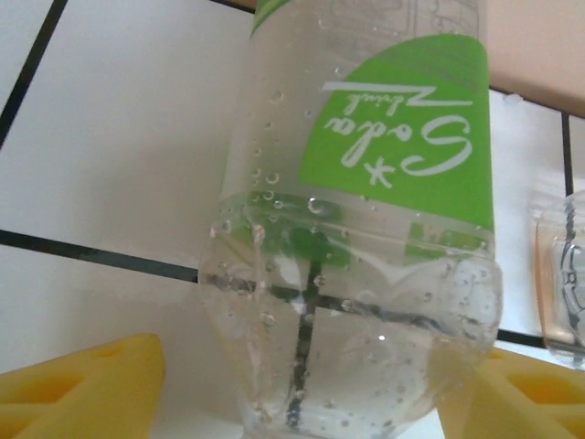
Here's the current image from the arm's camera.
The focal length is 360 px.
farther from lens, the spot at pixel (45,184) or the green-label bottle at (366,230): the spot at pixel (45,184)
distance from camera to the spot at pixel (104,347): 0.082 m
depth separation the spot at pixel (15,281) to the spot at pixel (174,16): 0.030 m
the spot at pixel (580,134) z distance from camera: 0.153 m
